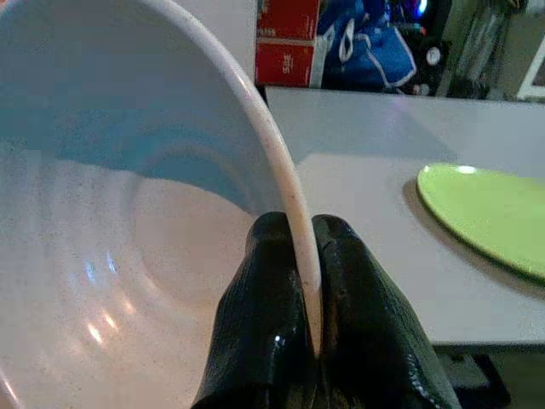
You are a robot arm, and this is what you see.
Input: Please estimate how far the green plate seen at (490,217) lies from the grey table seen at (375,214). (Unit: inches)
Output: 5.2
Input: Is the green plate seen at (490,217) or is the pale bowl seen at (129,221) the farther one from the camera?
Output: green plate
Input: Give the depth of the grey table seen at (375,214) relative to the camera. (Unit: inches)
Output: 15.5
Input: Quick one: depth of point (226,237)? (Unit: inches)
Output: 4.9
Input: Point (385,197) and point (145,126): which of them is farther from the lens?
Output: point (385,197)
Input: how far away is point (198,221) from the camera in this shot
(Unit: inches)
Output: 5.1
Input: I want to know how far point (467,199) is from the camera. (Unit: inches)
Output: 16.6
